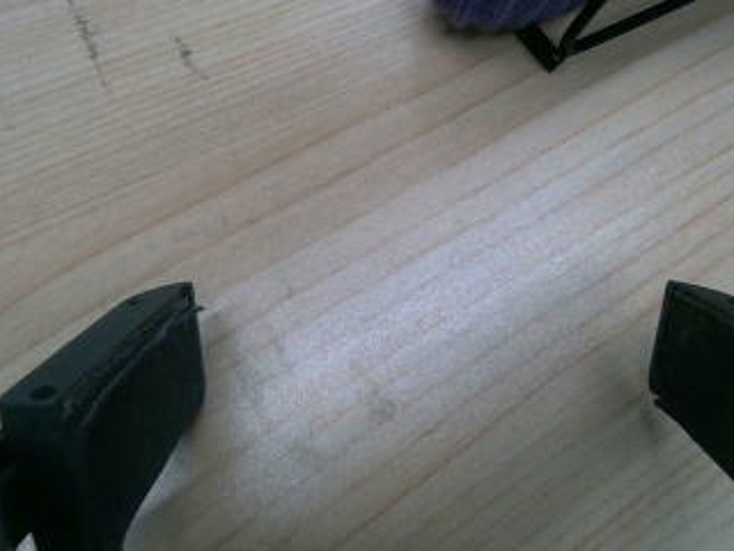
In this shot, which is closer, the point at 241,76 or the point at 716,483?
the point at 716,483

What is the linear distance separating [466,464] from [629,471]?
0.104ft

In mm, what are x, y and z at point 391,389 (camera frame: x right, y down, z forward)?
(5, 23, 99)

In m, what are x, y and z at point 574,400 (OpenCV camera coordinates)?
(0.042, 0.025, 0.099)

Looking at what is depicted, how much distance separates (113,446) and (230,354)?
39 millimetres

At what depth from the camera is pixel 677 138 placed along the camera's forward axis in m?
0.122

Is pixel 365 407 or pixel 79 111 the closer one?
pixel 365 407

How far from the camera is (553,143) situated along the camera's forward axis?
12.1 cm

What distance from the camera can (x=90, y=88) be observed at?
123 mm

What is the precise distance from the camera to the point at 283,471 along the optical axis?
0.094m

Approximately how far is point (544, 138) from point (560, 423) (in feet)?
0.221

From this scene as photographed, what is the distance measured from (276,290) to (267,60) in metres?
0.062

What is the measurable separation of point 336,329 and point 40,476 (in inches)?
2.26

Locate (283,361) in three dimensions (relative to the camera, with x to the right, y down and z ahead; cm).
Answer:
(-1.7, 1.7, 10.1)

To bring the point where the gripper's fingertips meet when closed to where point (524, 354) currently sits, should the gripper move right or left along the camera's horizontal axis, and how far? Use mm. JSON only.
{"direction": "right", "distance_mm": 21}

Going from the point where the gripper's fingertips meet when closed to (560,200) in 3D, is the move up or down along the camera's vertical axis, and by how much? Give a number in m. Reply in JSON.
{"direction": "up", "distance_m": 0.024}

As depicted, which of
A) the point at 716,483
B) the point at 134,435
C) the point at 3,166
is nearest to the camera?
the point at 134,435

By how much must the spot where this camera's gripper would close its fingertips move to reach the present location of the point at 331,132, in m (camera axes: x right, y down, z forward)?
(-0.020, -0.041, 0.008)

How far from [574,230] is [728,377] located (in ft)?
0.159

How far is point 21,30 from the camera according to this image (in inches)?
5.06

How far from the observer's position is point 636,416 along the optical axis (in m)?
0.099

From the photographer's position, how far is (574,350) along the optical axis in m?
0.103

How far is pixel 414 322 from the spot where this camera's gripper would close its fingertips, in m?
0.009

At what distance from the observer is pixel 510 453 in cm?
9.6

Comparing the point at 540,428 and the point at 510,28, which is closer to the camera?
the point at 540,428

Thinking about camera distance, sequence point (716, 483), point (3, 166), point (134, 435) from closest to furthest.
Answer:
point (134, 435)
point (716, 483)
point (3, 166)

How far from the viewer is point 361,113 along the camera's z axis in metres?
0.122
